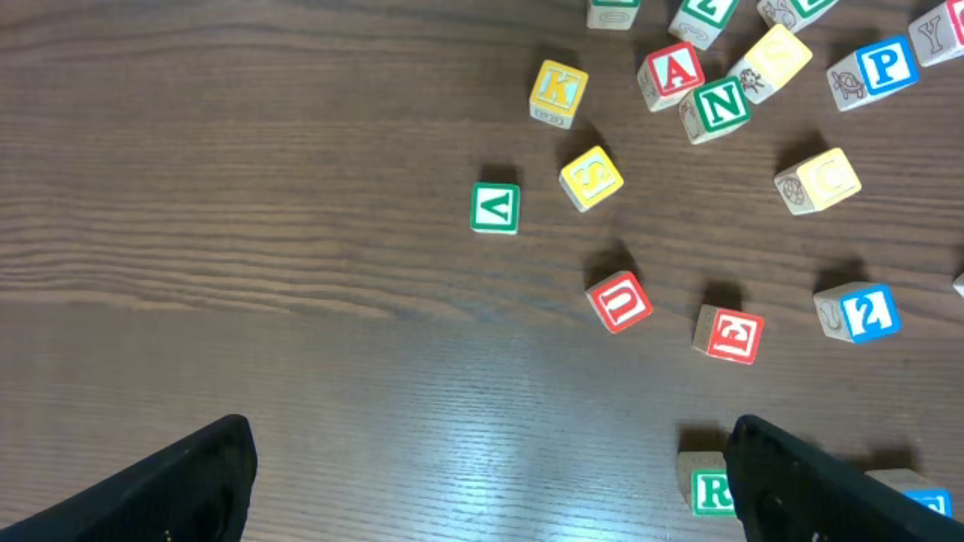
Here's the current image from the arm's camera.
The green block at [493, 196] has a width of 3 centimeters.
The yellow-faced cube at [591, 179] has a width of 3 centimeters.
The yellow block at [777, 57] is roughly 3 centimeters across.
The distance separating the yellow-faced cube at [591, 179] and the yellow block at [777, 57] is roughly 14 centimeters.
The yellow block at [777, 57] lies at roughly 30 centimeters from the camera.
